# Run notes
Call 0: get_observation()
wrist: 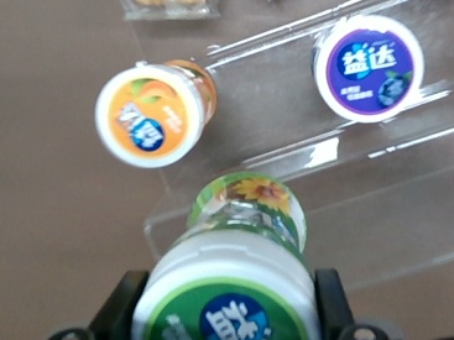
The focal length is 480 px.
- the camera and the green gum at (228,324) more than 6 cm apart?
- yes
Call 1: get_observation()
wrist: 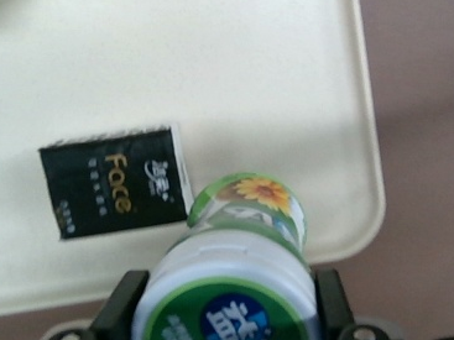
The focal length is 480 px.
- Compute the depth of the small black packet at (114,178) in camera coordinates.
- The small black packet at (114,178) is at a depth of 26.1 cm.
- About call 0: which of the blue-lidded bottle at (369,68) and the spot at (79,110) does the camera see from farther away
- Of the blue-lidded bottle at (369,68) and the spot at (79,110), the one sitting further away is the spot at (79,110).
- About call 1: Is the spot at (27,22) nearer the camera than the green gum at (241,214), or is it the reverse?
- Of the spot at (27,22) and the green gum at (241,214), the shallower in depth is the green gum at (241,214).
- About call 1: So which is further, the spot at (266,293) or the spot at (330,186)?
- From the camera's viewpoint, the farther of the spot at (266,293) and the spot at (330,186) is the spot at (330,186).
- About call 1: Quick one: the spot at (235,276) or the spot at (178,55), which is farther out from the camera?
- Ranking the spot at (178,55) and the spot at (235,276) by depth, the farther comes out as the spot at (178,55).
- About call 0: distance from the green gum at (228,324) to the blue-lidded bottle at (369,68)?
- A string stretched from the green gum at (228,324) to the blue-lidded bottle at (369,68) would measure 15.6 cm.
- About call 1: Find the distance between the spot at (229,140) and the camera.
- Along the camera's viewing axis, the spot at (229,140) is 28.0 cm out.
